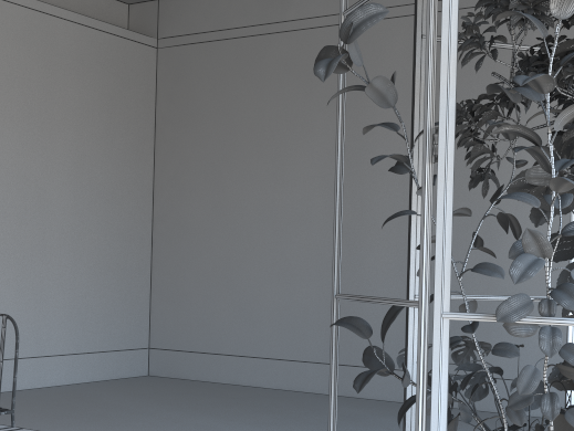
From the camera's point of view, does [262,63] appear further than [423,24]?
Yes

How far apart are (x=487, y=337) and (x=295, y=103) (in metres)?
3.17

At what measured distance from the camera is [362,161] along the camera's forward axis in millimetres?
9840

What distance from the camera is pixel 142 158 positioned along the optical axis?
11143mm

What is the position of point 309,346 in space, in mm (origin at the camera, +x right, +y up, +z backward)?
(228, -1350, -10040)

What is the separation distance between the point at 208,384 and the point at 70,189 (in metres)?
2.53

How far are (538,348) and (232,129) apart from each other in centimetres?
407

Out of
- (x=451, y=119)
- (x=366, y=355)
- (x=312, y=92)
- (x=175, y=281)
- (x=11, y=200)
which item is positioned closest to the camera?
(x=451, y=119)

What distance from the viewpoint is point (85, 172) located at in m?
10.4

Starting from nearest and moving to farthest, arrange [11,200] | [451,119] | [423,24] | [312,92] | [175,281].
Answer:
[451,119] → [423,24] → [11,200] → [312,92] → [175,281]

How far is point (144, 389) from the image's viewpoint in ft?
32.4

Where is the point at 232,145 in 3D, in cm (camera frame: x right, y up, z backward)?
(-59, 76, -1072)

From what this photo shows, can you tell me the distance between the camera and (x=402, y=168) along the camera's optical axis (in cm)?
334

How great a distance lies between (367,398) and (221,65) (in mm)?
3967

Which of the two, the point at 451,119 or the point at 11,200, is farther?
the point at 11,200

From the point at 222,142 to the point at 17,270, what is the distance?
2655mm

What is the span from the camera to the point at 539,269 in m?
2.65

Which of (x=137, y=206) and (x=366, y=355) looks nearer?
(x=366, y=355)

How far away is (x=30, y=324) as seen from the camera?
9705 millimetres

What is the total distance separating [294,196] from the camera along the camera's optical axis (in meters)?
10.2

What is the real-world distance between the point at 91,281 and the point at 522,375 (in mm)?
7955

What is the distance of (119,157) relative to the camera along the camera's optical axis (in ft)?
35.5

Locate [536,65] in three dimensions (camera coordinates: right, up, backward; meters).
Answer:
(0.97, 0.58, -3.86)
